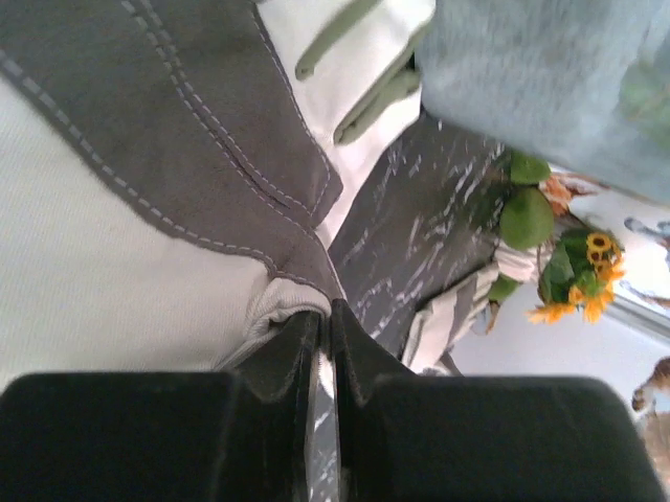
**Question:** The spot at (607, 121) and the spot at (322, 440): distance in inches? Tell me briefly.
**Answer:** approx 14.1 in

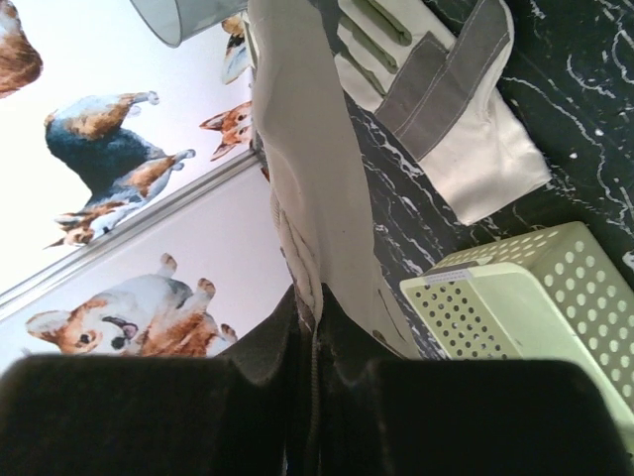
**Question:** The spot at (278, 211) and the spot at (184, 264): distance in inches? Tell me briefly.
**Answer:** approx 30.2 in

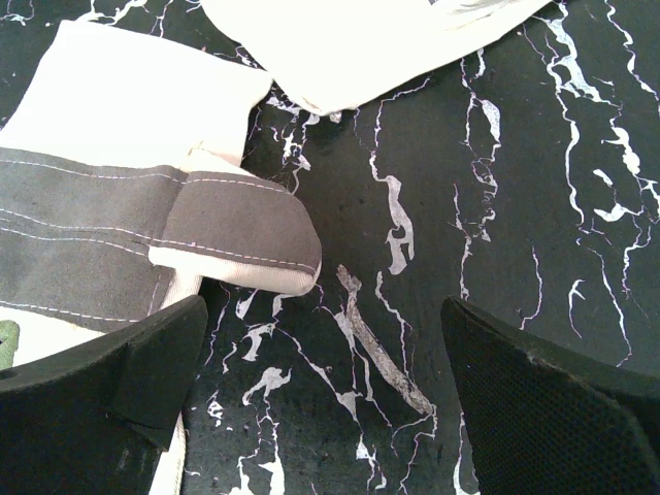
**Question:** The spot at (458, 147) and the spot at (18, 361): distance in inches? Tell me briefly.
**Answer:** approx 8.6 in

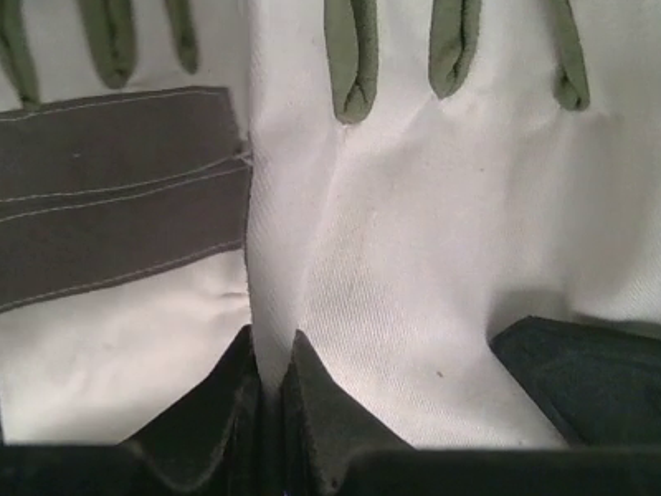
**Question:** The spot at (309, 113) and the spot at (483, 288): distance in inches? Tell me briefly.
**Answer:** approx 2.8 in

